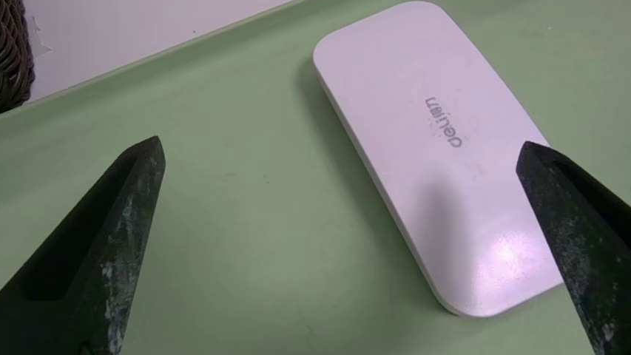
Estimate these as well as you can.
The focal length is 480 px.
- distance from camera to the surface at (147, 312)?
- 7.6 inches
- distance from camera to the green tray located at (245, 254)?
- 7.8 inches
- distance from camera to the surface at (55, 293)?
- 3.0 inches
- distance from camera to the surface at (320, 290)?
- 7.4 inches
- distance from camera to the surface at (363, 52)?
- 7.8 inches
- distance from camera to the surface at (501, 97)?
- 7.1 inches
